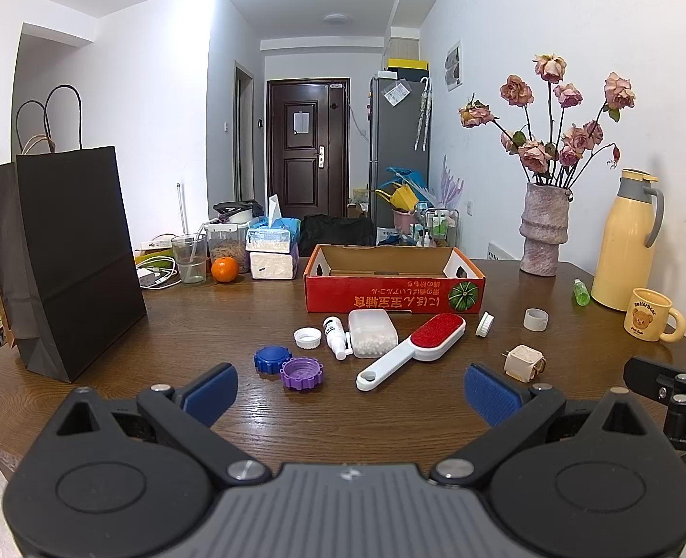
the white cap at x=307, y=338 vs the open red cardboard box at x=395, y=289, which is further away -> open red cardboard box
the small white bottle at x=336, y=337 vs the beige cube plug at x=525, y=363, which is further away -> small white bottle
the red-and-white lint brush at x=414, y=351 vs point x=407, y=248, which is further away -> point x=407, y=248
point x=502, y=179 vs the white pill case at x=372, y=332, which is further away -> point x=502, y=179
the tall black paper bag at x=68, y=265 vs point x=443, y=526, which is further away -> tall black paper bag at x=68, y=265
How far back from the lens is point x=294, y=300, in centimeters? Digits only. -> 70.0
